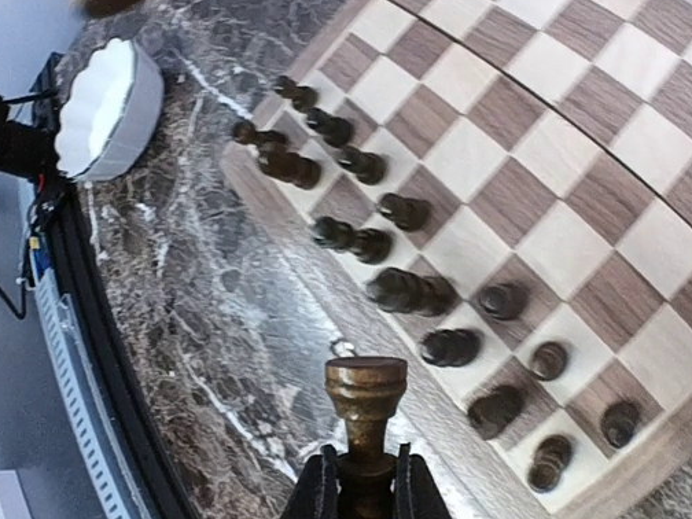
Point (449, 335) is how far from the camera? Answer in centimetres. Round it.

17 centimetres

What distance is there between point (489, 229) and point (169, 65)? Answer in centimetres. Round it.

33 centimetres

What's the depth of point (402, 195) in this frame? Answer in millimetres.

219 millimetres

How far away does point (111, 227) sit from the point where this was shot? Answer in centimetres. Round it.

39 centimetres

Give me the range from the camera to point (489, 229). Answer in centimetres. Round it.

19 centimetres

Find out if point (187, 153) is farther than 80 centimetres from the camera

No

